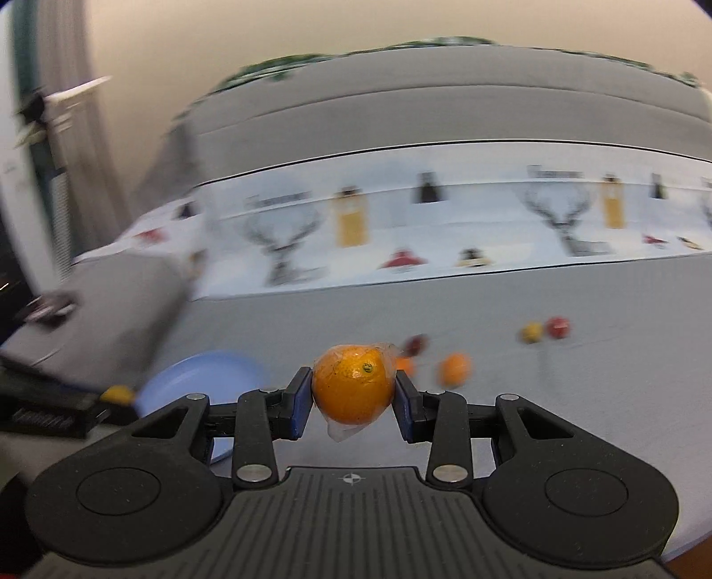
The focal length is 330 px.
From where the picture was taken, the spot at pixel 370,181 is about 65.0 cm away.
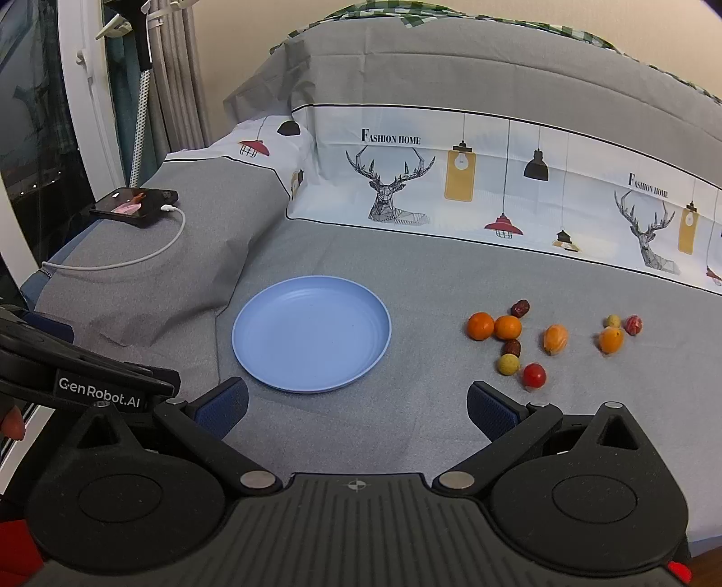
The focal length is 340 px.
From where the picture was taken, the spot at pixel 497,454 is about 6.6 cm away.
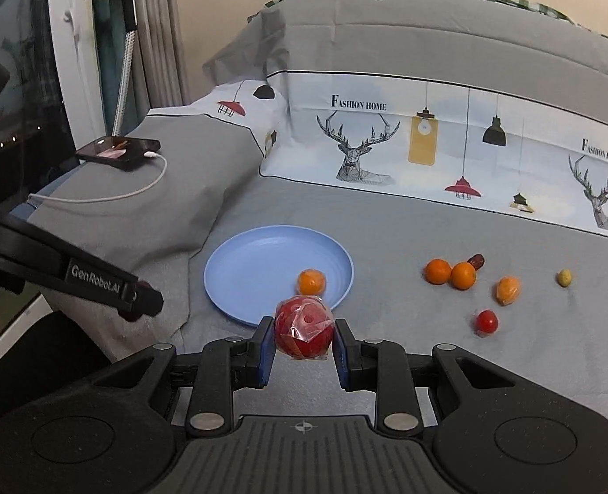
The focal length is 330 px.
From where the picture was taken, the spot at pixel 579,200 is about 55.1 cm away.
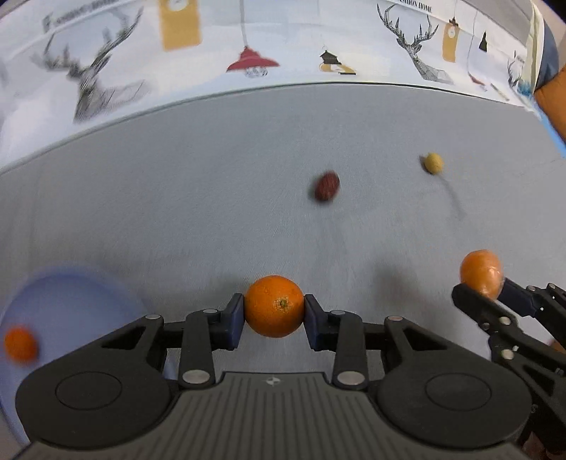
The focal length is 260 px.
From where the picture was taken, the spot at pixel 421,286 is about 22.1 cm away.
